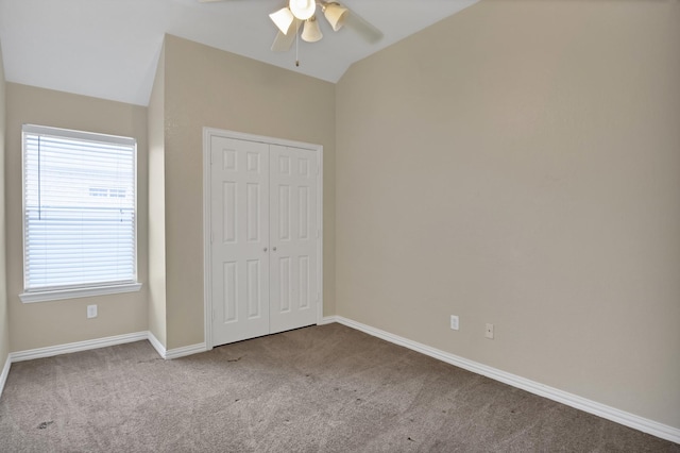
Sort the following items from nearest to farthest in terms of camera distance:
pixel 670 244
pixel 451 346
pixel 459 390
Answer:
1. pixel 670 244
2. pixel 459 390
3. pixel 451 346

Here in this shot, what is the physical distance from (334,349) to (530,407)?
1669 mm

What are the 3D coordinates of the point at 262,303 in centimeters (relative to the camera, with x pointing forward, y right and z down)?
(374, -79, 79)

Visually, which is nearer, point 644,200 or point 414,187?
point 644,200

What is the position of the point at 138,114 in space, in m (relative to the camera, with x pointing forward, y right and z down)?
(3.68, -2.03, -1.13)

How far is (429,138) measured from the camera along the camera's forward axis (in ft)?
10.6

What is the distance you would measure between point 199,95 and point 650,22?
10.8 feet

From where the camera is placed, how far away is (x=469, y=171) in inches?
116

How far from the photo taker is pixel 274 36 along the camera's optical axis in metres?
3.40

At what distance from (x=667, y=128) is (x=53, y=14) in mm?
4156

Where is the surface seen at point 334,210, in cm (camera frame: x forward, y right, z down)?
(427, -7, -19)

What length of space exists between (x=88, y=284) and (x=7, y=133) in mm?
1443

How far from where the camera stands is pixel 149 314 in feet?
12.2

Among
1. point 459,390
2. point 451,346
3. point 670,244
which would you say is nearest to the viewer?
point 670,244

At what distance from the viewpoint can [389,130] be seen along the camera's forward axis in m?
3.61

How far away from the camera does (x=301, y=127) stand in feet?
13.0

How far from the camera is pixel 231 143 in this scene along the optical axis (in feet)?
11.5

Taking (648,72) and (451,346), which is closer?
(648,72)

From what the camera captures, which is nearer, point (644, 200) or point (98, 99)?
point (644, 200)

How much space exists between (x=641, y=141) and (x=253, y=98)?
311 centimetres

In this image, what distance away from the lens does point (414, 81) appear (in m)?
3.36

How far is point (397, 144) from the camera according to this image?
3527 mm

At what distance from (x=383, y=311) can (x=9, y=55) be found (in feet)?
12.7
